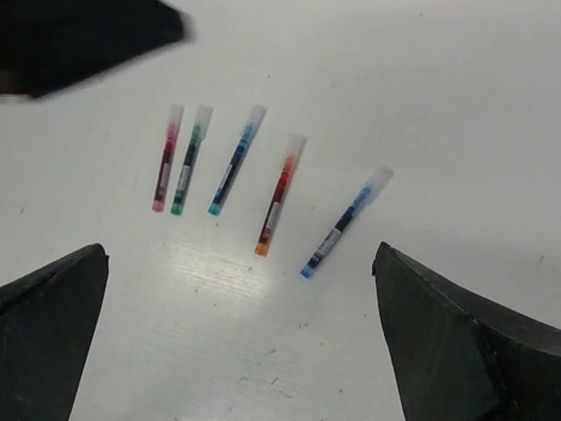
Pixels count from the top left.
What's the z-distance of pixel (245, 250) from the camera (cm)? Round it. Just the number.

50

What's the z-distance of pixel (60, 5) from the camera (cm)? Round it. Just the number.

18

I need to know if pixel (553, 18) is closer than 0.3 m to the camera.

No.

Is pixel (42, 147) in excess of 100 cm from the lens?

No.

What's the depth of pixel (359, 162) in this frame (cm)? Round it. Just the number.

51

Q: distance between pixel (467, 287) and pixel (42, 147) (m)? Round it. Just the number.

0.55

